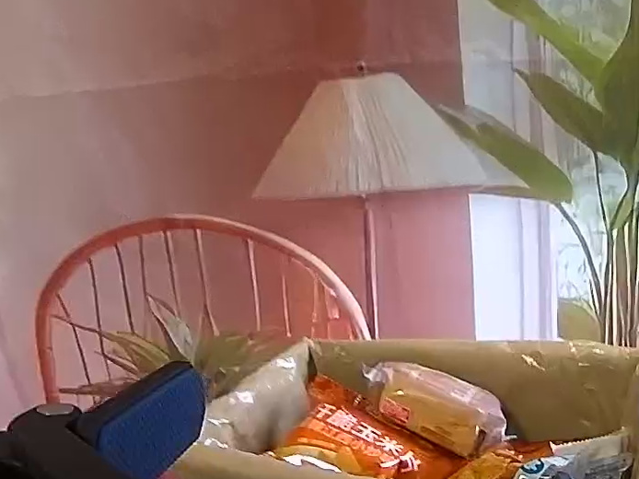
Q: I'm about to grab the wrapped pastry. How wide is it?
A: 48 mm
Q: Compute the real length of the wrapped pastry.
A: 113 mm
